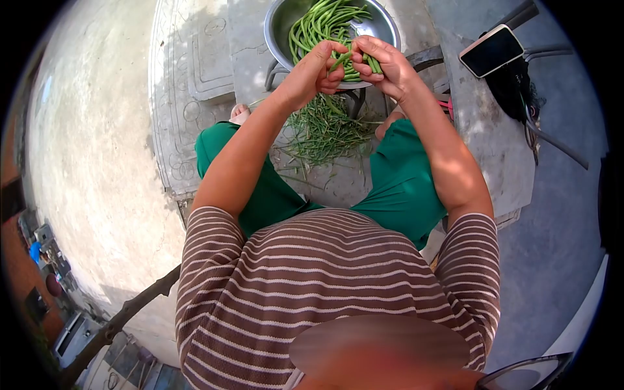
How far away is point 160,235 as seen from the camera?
154.5 centimetres

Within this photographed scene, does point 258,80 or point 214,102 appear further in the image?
point 214,102

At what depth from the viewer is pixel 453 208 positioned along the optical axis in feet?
0.916

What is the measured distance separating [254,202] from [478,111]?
0.558m

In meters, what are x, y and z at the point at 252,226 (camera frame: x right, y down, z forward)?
(-0.112, 0.047, 0.394)

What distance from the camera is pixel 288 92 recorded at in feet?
0.813

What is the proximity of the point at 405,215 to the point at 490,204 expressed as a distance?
0.191 metres

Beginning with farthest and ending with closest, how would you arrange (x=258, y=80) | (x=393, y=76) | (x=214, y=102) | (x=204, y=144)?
(x=214, y=102), (x=258, y=80), (x=204, y=144), (x=393, y=76)

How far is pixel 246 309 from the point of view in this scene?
181 mm

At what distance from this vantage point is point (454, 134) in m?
0.234

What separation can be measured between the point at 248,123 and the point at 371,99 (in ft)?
2.288

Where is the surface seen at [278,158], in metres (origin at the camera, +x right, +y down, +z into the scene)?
(-0.123, -0.191, 0.826)

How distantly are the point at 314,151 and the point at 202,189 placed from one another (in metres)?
0.603

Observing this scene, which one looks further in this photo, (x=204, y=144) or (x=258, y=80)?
(x=258, y=80)

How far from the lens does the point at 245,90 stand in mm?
718

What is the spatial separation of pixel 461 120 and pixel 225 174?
1.577 feet

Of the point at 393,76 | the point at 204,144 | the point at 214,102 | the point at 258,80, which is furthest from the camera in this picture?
the point at 214,102

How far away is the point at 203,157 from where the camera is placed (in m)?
0.324

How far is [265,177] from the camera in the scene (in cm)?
40.5

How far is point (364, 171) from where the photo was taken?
862 millimetres

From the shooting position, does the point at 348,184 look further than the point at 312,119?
Yes

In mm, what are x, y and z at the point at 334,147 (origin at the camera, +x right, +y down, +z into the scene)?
(113, -233, 817)

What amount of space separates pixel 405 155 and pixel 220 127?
0.396 metres
